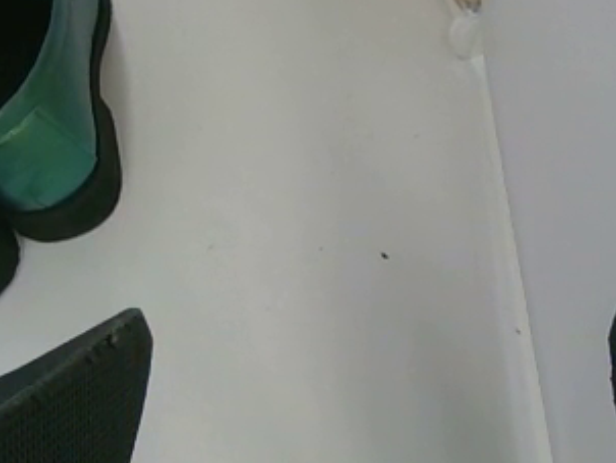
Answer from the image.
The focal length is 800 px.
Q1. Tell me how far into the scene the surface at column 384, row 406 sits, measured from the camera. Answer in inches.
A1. 17.0 in.

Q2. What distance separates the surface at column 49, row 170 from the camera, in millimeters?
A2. 452 mm.

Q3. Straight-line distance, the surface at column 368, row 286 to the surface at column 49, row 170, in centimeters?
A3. 18.8 cm.

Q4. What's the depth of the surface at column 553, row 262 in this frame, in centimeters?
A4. 35.2 cm.

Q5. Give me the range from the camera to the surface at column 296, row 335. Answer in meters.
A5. 0.455 m.

